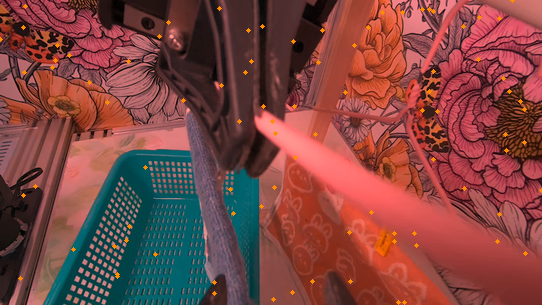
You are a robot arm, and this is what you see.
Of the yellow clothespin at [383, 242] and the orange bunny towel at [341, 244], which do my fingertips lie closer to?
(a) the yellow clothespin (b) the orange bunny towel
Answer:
a
